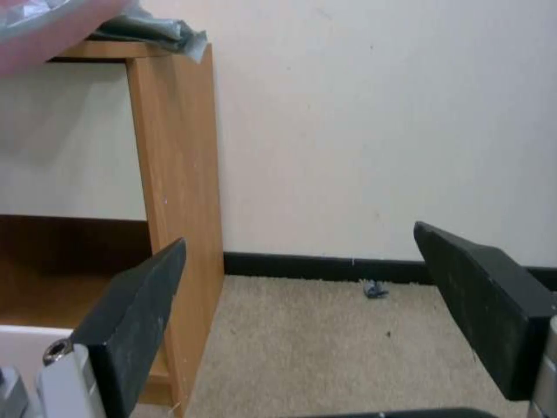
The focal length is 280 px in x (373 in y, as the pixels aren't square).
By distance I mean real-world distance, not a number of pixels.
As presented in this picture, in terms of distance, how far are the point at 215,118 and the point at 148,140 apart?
317 mm

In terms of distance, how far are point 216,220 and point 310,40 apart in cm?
37.4

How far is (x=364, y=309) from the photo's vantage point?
704mm

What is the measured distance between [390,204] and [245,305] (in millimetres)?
417

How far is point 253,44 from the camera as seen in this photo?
617 millimetres

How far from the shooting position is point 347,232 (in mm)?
748

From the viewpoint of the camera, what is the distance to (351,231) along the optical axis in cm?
74.7

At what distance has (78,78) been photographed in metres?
0.322

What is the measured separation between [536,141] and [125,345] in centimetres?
90.2

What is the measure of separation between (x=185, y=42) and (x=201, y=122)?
20.8 cm

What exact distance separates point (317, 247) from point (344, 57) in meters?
0.361

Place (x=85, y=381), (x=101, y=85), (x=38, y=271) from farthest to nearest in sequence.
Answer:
(x=38, y=271) > (x=101, y=85) > (x=85, y=381)

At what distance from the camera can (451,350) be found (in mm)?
624

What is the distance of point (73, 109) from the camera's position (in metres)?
0.336

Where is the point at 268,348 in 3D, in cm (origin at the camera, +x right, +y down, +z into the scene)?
(-2.3, 22.5, 60.6)

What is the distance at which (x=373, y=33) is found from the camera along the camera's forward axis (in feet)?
1.992

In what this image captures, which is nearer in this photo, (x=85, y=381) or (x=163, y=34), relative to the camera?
(x=85, y=381)

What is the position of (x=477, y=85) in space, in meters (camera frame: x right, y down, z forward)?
(0.452, -0.211, 0.635)

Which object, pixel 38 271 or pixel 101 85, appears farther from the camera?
pixel 38 271

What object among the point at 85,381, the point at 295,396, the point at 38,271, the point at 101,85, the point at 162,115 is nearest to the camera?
the point at 85,381

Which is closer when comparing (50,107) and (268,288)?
(50,107)

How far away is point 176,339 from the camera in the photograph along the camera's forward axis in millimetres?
467

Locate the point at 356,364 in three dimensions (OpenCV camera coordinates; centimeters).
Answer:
(16.2, 24.4, 58.5)
